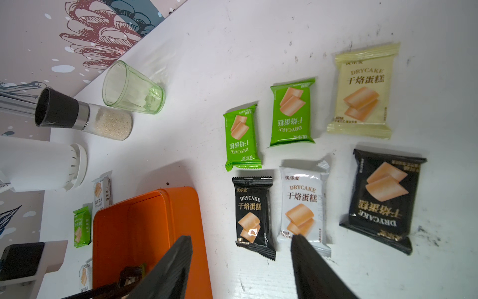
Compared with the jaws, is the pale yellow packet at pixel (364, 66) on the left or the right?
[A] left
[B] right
[B] right
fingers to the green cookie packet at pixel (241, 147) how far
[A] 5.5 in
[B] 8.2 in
[A] 5.5 in
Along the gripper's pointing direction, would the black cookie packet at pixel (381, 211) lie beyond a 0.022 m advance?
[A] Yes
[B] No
[A] Yes
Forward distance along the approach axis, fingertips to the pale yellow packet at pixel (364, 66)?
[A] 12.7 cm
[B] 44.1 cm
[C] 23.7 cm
[A] 12.7 cm
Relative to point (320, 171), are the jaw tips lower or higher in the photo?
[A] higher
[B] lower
[B] lower
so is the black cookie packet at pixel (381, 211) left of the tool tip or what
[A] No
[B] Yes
[A] No
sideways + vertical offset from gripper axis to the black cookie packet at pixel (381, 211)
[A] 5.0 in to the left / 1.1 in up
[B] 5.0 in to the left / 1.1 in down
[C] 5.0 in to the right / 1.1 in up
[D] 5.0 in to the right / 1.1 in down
[D] 5.0 in to the right / 1.1 in down
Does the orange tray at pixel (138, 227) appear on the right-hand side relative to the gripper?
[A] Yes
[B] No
[B] No
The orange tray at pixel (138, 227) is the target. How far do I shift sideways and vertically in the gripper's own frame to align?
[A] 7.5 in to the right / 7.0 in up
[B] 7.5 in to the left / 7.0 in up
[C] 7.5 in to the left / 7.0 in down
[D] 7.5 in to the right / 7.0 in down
[C] 7.5 in to the left / 7.0 in down
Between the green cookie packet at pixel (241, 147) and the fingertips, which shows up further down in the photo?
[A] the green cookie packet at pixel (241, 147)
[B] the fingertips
[B] the fingertips
